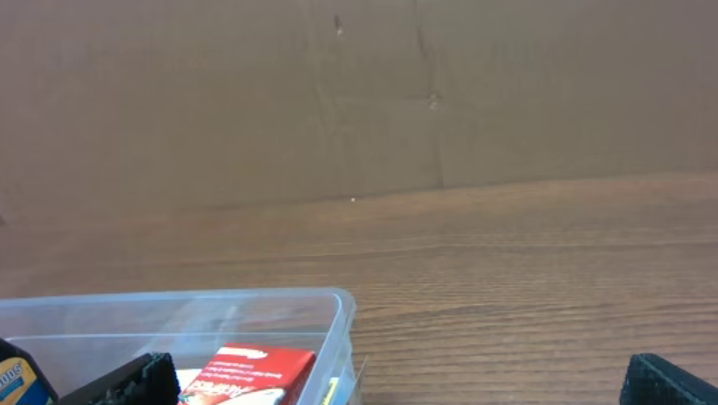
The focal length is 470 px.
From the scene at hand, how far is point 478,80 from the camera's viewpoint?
567mm

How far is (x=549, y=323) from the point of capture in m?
0.362

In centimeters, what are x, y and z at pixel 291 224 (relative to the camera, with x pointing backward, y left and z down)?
(-64.2, 9.0, 3.0)

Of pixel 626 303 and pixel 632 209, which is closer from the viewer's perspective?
pixel 626 303

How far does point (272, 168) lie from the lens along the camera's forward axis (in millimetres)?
702

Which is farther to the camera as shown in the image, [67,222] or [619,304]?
[67,222]

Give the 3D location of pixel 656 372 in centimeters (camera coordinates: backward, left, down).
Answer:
(-7.8, -5.3, 3.0)

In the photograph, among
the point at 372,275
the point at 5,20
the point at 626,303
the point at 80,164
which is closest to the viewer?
the point at 626,303

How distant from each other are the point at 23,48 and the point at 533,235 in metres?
0.764

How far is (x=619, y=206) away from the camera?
0.499m

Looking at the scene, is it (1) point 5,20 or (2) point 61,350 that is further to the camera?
(1) point 5,20

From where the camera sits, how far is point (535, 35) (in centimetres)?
52.7

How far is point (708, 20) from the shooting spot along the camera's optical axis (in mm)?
472

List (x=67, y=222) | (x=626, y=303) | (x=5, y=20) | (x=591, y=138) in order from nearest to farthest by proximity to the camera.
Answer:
(x=626, y=303), (x=591, y=138), (x=5, y=20), (x=67, y=222)

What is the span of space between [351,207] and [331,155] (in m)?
0.079

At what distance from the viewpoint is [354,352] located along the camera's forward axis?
385 millimetres

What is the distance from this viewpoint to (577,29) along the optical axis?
20.16 inches

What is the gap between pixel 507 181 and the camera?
0.613 metres

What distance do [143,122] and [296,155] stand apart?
24.3 centimetres

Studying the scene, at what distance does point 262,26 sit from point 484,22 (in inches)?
11.02

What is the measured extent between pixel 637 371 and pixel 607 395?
25.3 centimetres

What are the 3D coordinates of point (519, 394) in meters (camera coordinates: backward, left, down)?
(-0.310, -0.109, 0.130)

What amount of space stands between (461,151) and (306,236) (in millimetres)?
230
